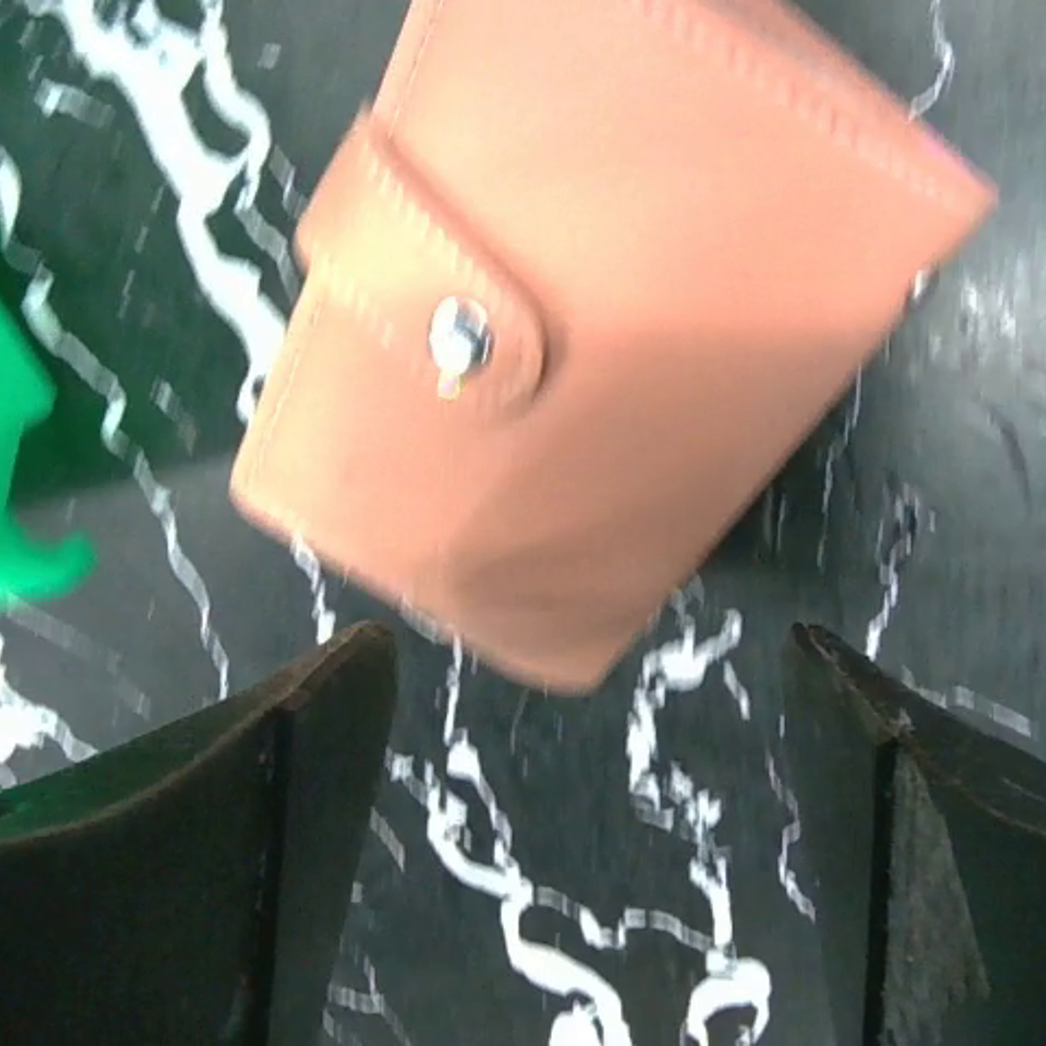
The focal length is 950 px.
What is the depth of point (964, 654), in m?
0.177
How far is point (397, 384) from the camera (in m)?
0.143
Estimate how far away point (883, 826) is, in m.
0.093
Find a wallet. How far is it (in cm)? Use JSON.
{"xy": [639, 208], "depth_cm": 12.5}
